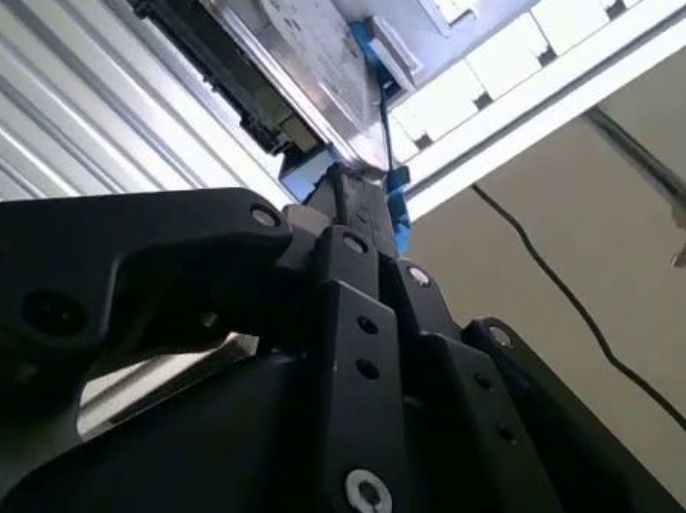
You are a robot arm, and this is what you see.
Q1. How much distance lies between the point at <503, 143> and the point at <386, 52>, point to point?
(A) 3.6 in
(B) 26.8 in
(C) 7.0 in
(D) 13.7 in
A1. (A) 3.6 in

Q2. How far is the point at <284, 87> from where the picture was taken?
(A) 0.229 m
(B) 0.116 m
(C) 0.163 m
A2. (C) 0.163 m

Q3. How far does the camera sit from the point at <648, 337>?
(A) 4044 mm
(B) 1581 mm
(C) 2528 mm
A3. (B) 1581 mm

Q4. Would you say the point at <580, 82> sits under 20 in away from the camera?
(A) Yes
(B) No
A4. (A) Yes

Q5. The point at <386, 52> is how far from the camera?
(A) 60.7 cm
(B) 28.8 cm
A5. (B) 28.8 cm

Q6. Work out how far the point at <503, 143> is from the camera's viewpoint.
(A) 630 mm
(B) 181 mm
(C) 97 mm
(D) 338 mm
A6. (D) 338 mm

